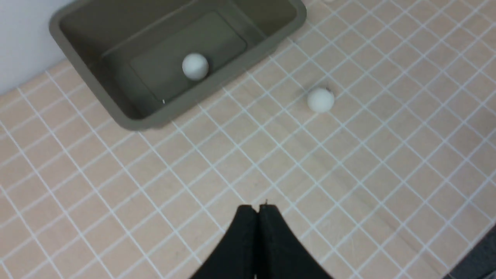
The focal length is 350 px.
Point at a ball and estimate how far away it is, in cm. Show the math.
Position in the image: (195, 64)
Edge pixels: (195, 53), (195, 80)
Size in pixels = 80 - 53 = 27 px
Real size ~ 4.1 cm
Depth = focal length * real size / size in pixels = 350 * 4.1 / 27 = 53.1 cm
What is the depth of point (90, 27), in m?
0.516
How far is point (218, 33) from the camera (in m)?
0.584
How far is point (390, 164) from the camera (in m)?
0.508
